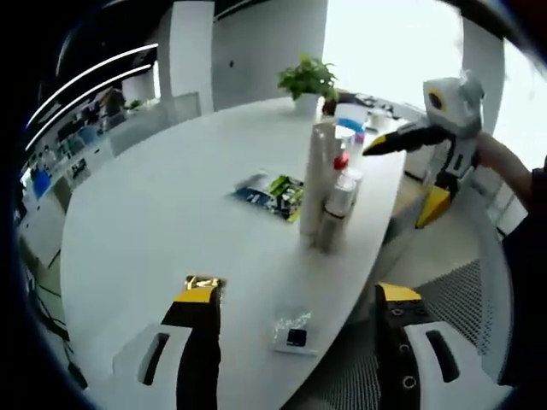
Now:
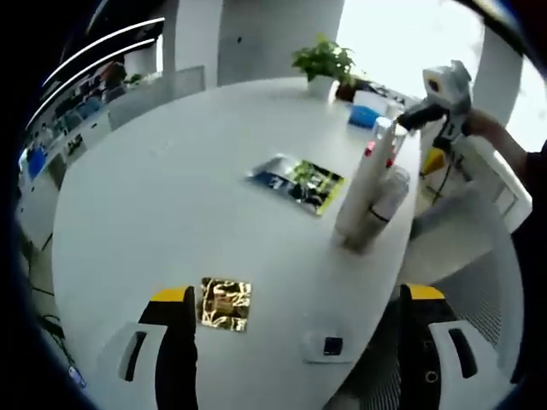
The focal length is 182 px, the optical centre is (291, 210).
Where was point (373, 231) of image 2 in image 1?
[333, 229]
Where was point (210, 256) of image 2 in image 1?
[195, 259]
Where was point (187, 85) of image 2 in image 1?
[184, 111]
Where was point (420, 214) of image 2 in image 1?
[397, 214]
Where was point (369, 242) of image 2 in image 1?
[333, 241]
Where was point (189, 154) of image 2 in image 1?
[182, 176]
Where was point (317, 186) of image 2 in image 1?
[291, 197]
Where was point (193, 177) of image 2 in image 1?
[185, 195]
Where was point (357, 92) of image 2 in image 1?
[339, 105]
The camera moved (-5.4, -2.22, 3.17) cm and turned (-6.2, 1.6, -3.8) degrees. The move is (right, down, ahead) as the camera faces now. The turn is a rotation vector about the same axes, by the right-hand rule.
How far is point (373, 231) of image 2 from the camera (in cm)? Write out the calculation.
In image 1: (333, 229)
Lens distortion: too large to triangulate
Depth ≈ 20.2 cm
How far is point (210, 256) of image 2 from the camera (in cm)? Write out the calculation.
In image 1: (195, 259)
Lens distortion: too large to triangulate
Depth ≈ 21.9 cm
